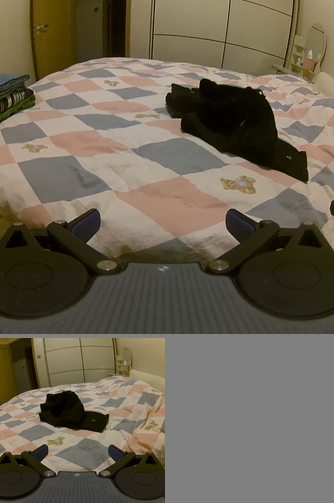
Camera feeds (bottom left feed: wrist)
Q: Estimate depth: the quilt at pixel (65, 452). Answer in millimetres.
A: 316 millimetres.
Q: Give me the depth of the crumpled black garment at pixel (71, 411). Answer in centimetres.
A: 45.8 centimetres.
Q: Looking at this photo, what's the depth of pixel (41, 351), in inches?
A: 68.2 inches.
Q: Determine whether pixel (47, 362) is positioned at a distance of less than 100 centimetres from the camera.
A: No.
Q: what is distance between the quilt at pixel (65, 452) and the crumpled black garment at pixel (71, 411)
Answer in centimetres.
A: 20.9 centimetres.
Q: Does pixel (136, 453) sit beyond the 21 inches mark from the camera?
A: No.
